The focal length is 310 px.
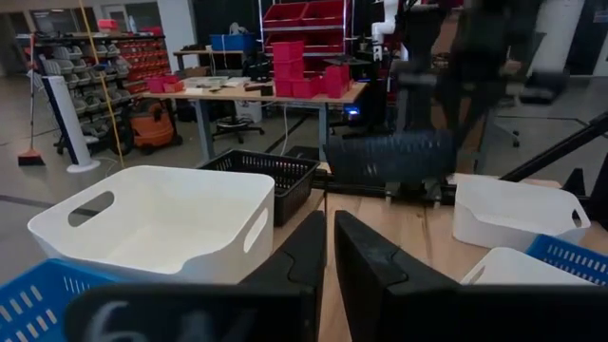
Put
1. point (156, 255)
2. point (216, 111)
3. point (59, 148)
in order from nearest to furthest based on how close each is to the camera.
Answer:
point (156, 255), point (59, 148), point (216, 111)

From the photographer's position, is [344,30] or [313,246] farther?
[344,30]

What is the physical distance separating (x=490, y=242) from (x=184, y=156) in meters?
3.30

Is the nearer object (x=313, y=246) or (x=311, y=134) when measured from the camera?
(x=313, y=246)

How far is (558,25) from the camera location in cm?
451.1

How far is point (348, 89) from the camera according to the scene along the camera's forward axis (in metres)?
2.50

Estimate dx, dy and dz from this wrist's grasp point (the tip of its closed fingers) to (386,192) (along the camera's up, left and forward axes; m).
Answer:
(-0.023, -0.178, 0.615)

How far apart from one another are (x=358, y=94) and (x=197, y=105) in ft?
5.30

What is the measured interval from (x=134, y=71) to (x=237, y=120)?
142.5 cm

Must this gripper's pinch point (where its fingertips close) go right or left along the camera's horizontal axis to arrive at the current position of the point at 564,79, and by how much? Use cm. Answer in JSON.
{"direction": "right", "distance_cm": 26.4}

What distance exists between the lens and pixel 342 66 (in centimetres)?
226.8

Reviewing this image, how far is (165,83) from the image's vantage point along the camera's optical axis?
8.893 feet

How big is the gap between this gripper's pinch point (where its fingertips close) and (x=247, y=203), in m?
0.25

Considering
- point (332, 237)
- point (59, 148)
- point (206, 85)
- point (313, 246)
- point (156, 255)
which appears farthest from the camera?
point (59, 148)

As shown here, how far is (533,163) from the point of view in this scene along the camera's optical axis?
0.62 metres

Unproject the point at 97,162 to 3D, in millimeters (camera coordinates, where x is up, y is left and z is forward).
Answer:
(123, 2206, 3221)

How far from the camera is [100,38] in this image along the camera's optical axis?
11.732ft

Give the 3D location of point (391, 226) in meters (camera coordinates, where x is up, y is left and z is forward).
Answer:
(-0.107, -0.176, 0.632)

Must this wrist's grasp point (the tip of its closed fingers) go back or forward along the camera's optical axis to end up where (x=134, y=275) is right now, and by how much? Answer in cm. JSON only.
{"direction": "forward", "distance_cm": 10.2}

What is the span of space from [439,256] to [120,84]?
433.6cm

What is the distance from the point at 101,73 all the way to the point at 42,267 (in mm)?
4088

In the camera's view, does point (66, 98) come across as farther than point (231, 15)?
No

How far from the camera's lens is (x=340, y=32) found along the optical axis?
400.5 centimetres

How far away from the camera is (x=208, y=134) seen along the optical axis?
3.21 m

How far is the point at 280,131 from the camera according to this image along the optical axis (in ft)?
13.14

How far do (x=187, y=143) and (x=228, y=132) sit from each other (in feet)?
1.74

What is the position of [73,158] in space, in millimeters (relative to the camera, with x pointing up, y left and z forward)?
(169, 2398, 3139)
